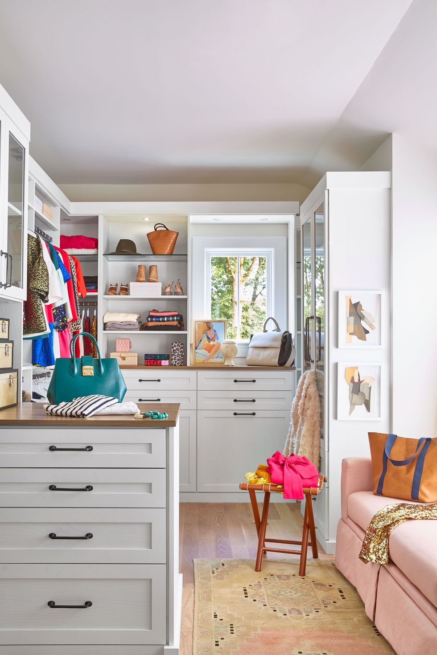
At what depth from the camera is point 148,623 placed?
6.21ft

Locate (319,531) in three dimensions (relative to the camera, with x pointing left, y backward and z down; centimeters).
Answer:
(-63, -325, 129)

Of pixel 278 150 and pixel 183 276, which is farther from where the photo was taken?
pixel 183 276

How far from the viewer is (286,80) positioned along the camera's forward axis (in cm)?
269

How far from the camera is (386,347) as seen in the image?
10.1ft

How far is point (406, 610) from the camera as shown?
6.15 ft

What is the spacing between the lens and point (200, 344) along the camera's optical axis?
4309 mm

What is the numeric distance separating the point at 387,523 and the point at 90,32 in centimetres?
246

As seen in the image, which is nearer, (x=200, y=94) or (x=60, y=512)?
(x=60, y=512)

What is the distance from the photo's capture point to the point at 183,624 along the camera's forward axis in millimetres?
2230

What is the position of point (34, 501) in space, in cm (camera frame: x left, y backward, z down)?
(67, -189, 64)

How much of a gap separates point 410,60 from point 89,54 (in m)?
1.50

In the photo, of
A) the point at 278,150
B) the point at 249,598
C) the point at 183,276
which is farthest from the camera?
the point at 183,276

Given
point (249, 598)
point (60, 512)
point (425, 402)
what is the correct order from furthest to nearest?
point (425, 402), point (249, 598), point (60, 512)

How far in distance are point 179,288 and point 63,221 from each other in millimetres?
1162

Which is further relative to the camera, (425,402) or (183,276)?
(183,276)

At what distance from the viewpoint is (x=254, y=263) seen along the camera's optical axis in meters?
4.58

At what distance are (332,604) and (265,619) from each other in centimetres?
34

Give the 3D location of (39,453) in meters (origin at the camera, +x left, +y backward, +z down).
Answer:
(0.66, -1.91, 0.47)

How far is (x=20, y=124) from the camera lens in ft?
7.80

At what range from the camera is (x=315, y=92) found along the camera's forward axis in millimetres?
2826

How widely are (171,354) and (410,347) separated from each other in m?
1.94

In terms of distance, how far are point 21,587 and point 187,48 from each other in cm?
237
